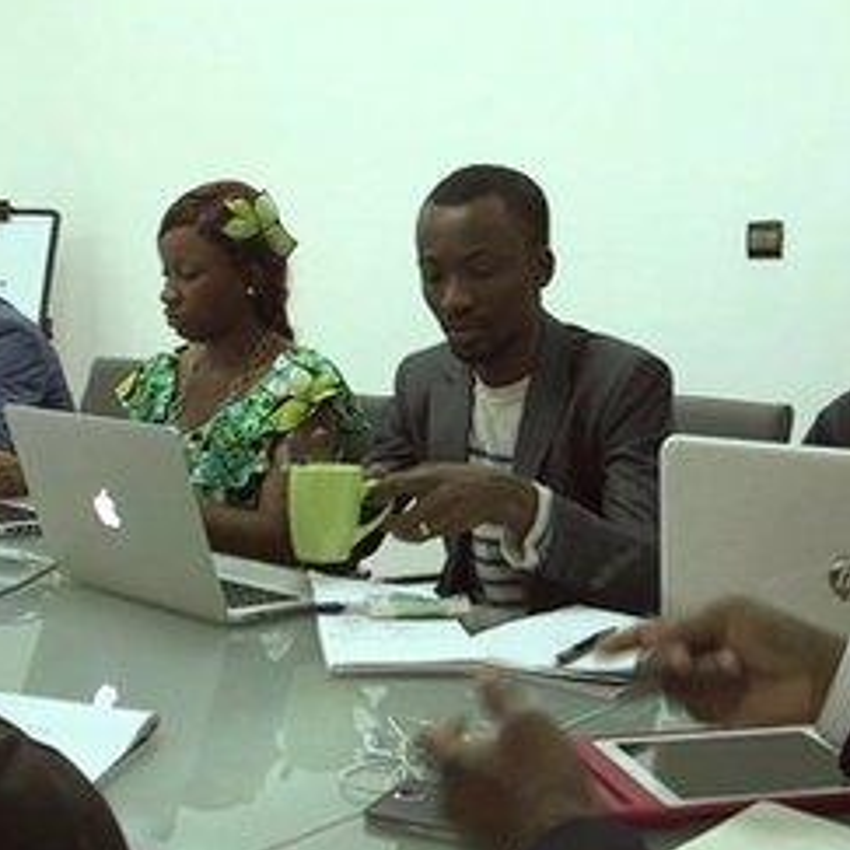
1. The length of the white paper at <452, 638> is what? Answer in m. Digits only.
0.30
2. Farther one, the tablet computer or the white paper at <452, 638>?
white paper
